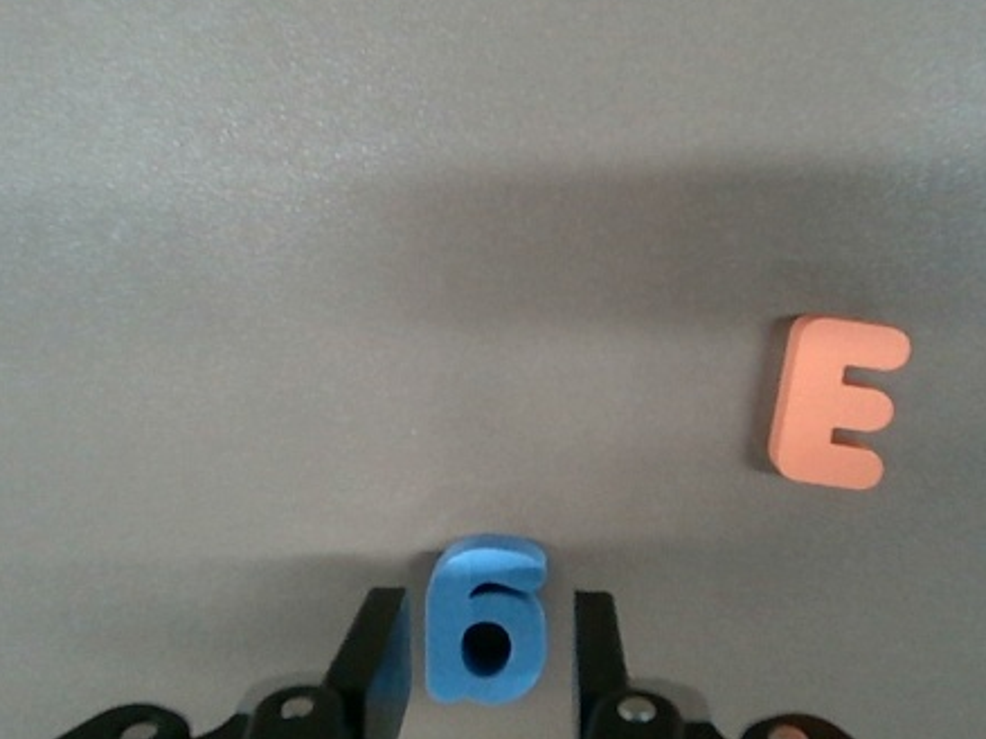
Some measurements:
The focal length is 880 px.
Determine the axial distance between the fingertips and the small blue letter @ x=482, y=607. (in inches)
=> 0.2 in.
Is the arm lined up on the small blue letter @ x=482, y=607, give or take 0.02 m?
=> Yes.
